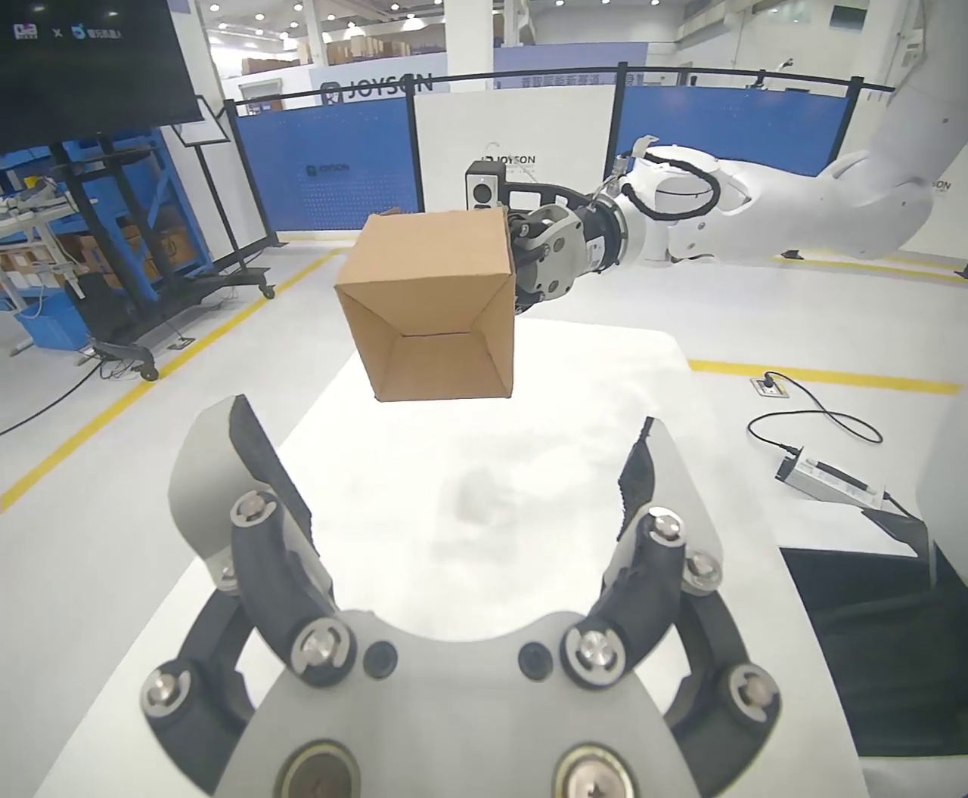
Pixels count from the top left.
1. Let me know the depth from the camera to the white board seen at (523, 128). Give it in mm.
2454
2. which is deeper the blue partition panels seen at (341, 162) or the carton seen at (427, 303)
blue partition panels
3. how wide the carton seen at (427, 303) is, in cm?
8.2
